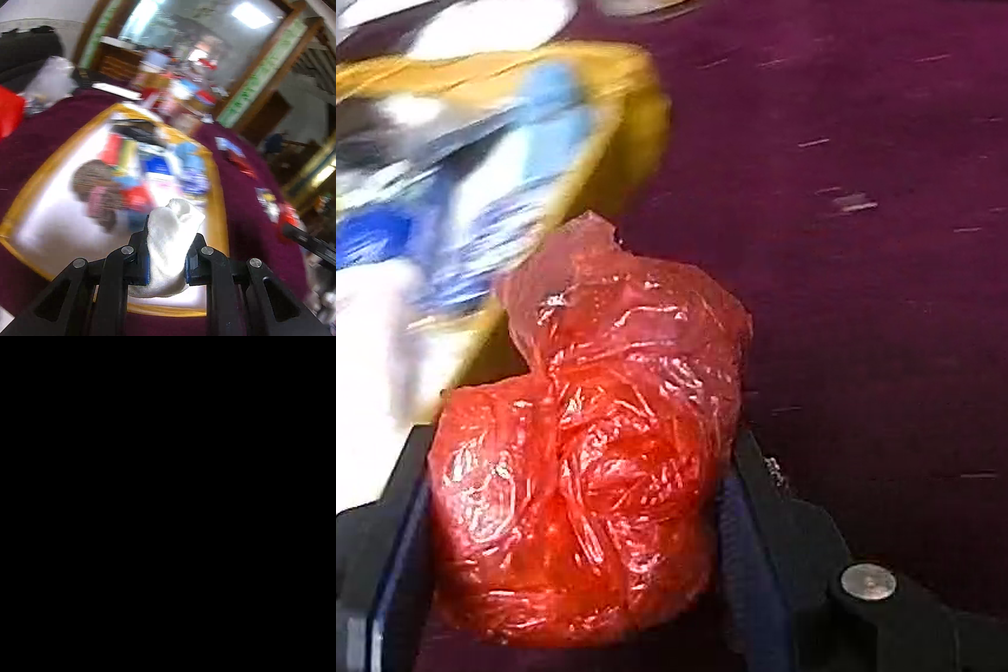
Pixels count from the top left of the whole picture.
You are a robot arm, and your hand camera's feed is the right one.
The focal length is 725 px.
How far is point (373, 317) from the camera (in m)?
0.279
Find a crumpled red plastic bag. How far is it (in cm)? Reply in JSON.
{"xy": [597, 464], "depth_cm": 9.9}
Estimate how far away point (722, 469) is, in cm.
10.3
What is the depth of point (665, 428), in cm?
10.2
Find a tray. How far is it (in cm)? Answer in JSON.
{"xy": [644, 98], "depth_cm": 30.4}
